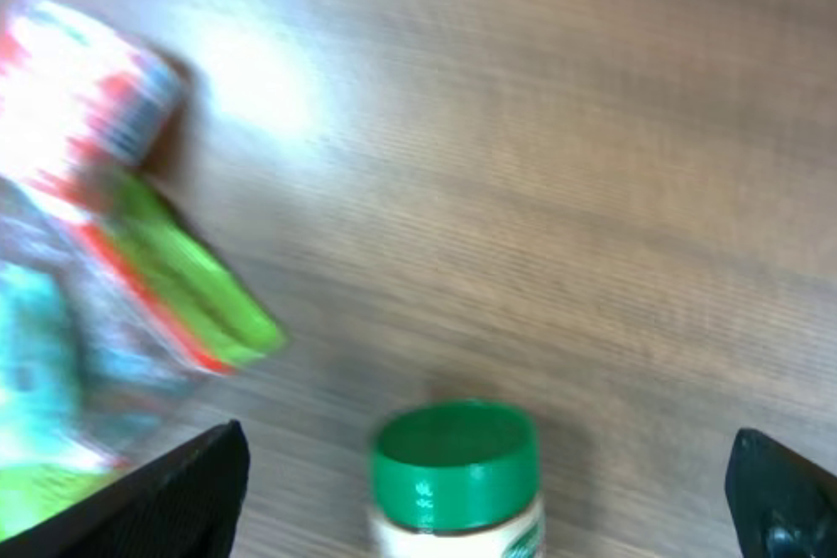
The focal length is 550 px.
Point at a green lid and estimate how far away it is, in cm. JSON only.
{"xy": [455, 470], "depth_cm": 18.5}
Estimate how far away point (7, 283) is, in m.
0.230
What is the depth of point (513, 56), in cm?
23.8
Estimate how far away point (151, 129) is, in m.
0.244
